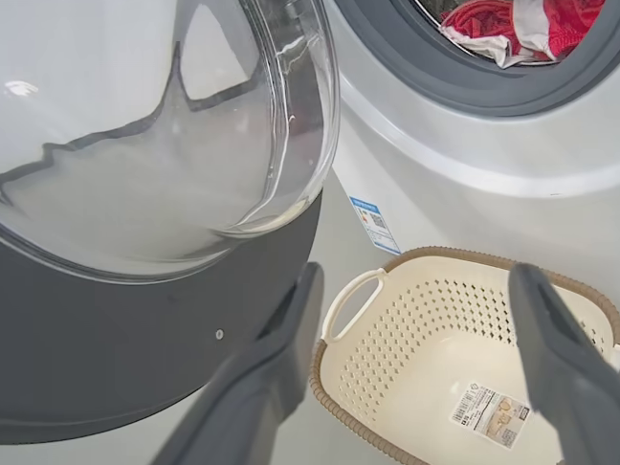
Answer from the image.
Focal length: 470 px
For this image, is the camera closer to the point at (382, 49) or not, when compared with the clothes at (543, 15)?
no
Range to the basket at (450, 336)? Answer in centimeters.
roughly 57.7 cm
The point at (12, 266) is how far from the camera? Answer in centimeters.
roughly 26.0 cm
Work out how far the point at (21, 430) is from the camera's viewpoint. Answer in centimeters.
roughly 26.2 cm
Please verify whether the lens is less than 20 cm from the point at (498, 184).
no
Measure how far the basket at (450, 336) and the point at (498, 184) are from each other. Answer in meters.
roughly 0.230 m
